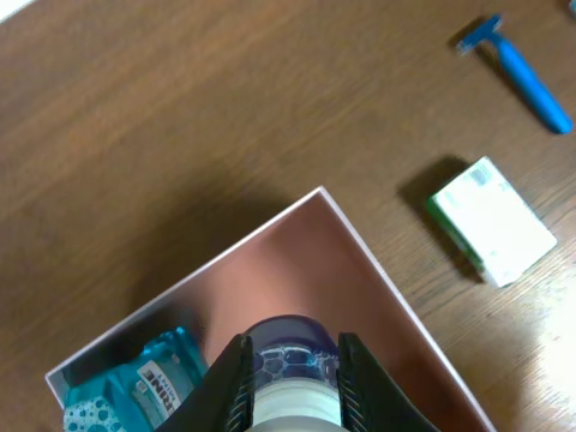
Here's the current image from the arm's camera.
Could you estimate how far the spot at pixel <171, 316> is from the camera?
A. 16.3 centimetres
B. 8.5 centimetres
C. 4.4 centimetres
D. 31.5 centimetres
D
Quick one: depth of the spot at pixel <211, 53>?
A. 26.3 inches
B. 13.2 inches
B
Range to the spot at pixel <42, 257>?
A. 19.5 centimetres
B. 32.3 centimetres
B
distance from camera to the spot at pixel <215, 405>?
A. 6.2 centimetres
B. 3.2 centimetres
A
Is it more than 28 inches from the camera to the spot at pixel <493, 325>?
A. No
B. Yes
A
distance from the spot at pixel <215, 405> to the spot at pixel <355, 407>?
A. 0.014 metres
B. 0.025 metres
B
